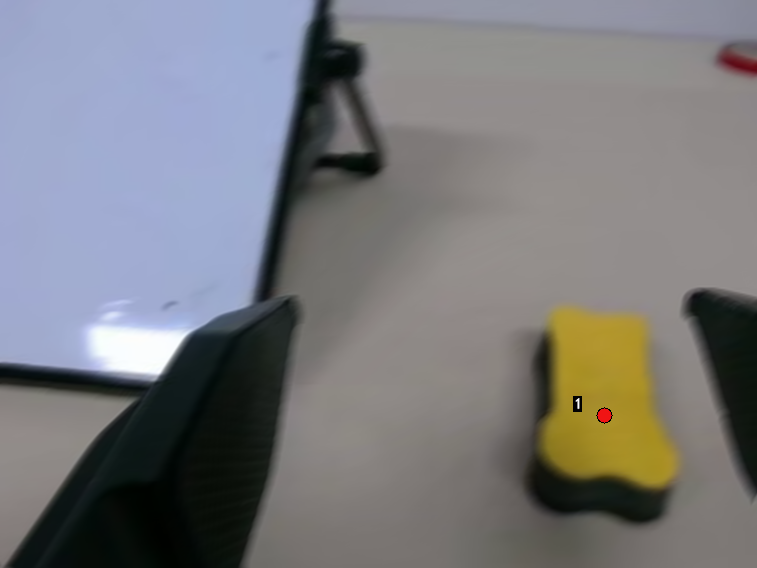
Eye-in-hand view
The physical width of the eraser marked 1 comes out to 0.034m.
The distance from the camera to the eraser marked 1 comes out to 0.170m.
